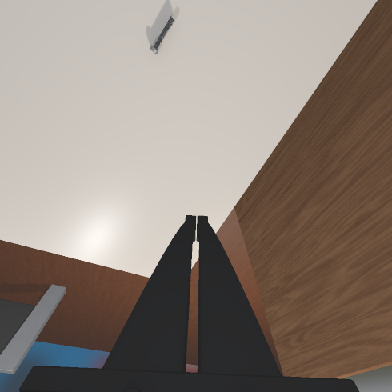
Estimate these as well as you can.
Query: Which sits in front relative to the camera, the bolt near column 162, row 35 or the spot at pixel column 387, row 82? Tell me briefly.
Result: The bolt near column 162, row 35 is nearer the lens.
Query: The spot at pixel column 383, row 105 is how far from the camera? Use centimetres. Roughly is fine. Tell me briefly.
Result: About 46cm from the camera.
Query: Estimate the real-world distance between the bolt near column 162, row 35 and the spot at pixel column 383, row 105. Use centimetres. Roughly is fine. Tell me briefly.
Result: approx 58cm
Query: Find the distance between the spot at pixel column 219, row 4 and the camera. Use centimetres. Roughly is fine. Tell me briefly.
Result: The depth is 21cm.
